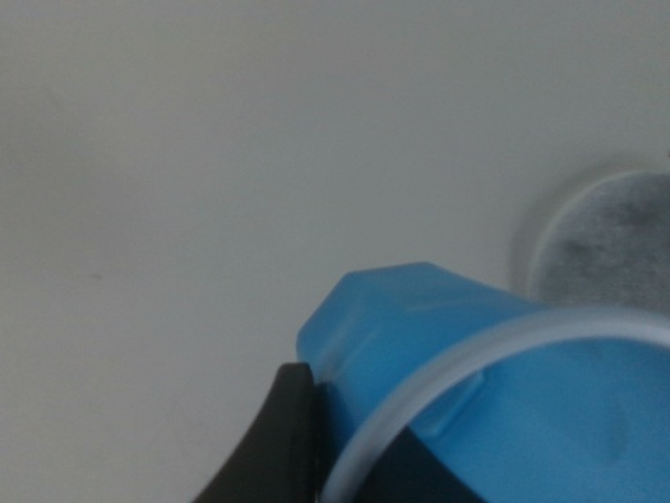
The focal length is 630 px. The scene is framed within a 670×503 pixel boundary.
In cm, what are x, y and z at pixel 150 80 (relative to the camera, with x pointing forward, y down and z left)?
(23.6, -6.5, 7.0)

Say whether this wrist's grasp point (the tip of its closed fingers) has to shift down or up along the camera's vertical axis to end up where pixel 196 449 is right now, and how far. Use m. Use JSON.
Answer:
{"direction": "down", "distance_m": 0.047}

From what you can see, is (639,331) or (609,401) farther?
(639,331)

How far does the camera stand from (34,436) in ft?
0.77

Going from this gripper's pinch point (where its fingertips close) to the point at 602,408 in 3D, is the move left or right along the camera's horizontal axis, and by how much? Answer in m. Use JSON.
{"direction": "right", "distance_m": 0.068}

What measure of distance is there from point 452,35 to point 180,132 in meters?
0.12

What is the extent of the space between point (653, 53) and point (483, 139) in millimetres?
81

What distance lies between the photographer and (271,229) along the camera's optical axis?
0.25 m

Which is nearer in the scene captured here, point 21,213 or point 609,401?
point 609,401

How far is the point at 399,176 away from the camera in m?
0.26

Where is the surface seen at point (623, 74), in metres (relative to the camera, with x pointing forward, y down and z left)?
(0.272, -0.074, -0.121)

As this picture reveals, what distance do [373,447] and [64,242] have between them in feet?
0.60

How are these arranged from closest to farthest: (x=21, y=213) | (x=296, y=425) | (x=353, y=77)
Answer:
(x=296, y=425)
(x=21, y=213)
(x=353, y=77)

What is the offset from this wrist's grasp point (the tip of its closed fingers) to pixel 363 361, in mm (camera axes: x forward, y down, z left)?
(75, 2, -10)

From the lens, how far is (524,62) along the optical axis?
26.6 cm

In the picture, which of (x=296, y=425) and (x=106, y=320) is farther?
(x=106, y=320)

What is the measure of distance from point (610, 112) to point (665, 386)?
11.6cm

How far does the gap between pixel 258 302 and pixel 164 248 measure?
0.139ft

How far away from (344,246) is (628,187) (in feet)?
0.40

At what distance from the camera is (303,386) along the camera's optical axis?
0.349 ft

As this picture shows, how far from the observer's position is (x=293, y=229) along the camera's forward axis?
0.25m

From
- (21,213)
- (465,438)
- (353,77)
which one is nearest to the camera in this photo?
(465,438)

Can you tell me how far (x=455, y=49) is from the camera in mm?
261

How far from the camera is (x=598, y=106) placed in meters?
0.27

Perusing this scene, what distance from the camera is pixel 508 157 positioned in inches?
10.51

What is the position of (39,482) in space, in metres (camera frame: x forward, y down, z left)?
(0.237, 0.088, 0.112)

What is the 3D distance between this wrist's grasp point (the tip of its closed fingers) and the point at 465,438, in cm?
5.4
